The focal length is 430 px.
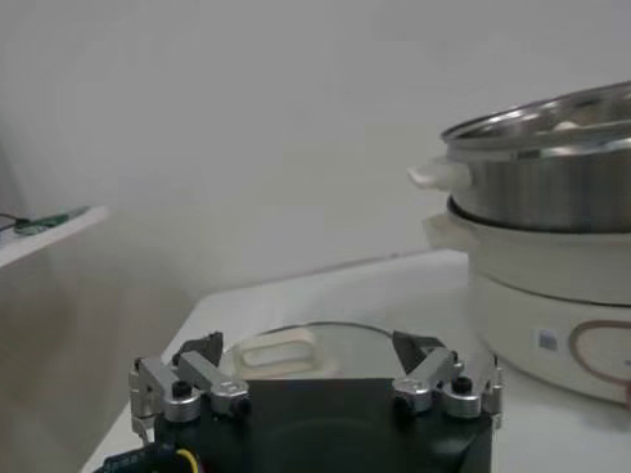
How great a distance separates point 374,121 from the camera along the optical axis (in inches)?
27.71

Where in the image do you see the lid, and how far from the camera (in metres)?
(296, 350), 0.433 metres

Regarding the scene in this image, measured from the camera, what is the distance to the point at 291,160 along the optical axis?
73.2 centimetres

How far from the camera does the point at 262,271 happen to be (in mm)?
794

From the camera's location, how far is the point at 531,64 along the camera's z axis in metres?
0.663

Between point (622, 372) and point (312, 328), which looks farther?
point (312, 328)

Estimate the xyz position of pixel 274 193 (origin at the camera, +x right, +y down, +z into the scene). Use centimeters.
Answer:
(-7.5, -7.6, 75.1)

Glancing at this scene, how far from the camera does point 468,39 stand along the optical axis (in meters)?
0.660

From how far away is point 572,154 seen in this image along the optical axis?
29.5 cm

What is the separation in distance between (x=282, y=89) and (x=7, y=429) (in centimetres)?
103.4

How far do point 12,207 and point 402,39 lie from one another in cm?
79.2

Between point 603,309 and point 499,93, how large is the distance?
17.89 inches

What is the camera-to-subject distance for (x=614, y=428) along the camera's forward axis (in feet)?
1.058

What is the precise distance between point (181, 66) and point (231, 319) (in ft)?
1.414

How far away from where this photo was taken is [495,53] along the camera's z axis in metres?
0.662

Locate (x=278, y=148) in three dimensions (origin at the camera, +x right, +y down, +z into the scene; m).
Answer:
(-0.066, -0.151, 0.728)

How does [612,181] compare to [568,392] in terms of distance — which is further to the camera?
[568,392]

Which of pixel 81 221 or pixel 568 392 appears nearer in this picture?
pixel 568 392
